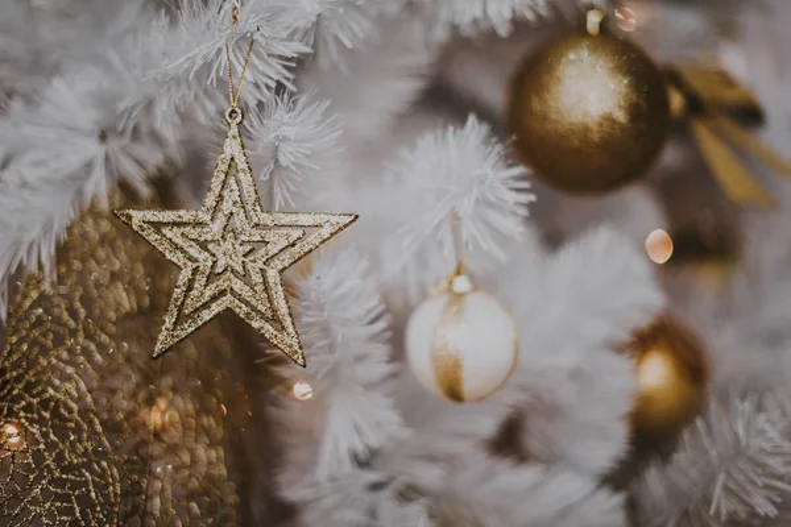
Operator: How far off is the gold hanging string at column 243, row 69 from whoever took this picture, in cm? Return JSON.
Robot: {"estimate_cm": 46.7}
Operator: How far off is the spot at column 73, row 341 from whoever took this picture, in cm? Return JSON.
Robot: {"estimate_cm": 50.2}
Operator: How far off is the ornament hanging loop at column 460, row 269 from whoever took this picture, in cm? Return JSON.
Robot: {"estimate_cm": 47.7}
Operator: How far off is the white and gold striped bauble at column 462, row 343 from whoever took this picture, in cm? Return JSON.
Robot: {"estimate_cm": 45.5}
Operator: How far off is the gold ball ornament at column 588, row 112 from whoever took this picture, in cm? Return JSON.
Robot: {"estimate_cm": 45.7}
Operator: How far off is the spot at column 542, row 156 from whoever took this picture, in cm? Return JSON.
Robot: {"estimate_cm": 47.5}
